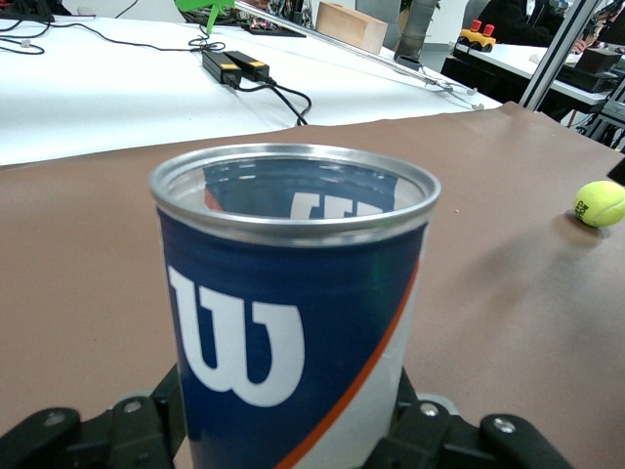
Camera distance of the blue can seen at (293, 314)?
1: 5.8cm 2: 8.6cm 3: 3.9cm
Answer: 2
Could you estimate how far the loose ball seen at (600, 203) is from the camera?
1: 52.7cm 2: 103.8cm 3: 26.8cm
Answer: 1
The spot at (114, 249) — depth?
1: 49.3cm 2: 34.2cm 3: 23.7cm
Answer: 2
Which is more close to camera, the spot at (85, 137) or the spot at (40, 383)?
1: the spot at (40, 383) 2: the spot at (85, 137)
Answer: 1
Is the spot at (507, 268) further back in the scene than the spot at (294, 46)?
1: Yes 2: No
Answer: 2
